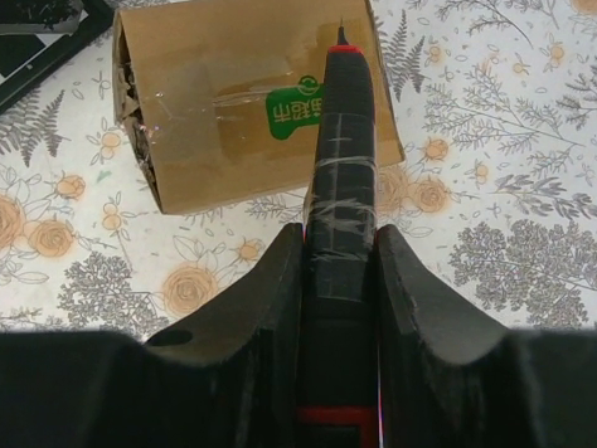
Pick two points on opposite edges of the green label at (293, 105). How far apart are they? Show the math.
Real size ~ 1.9 cm
Endpoints: (286, 88), (303, 125)
Size in pixels = sqrt((303 - 286)**2 + (125 - 88)**2) = 41 px
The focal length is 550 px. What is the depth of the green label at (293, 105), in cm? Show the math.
Distance from the camera = focal length * real size / size in pixels = 550 * 1.9 / 41 = 25.5 cm
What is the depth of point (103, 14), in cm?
38.9
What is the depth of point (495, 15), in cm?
47.8
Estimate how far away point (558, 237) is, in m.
0.482
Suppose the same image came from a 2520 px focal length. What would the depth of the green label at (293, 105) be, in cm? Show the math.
Distance from the camera = focal length * real size / size in pixels = 2520 * 1.9 / 41 = 116.8 cm
